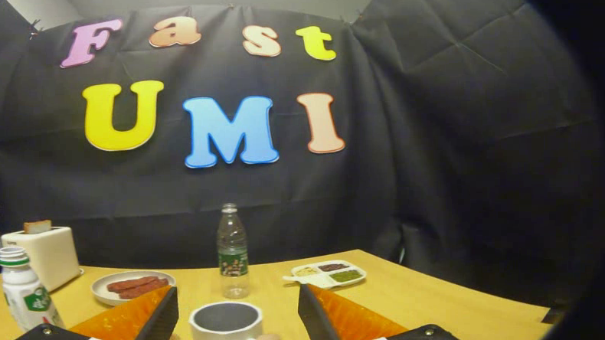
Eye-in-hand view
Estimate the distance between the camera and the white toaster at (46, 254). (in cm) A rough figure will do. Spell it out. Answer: twenty-nine centimetres
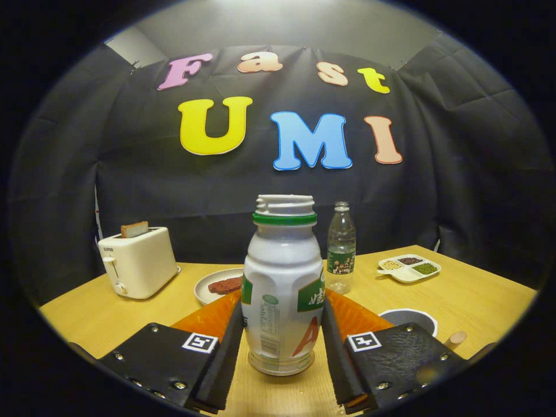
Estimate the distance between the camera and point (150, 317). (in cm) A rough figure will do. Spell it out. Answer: twenty-three centimetres
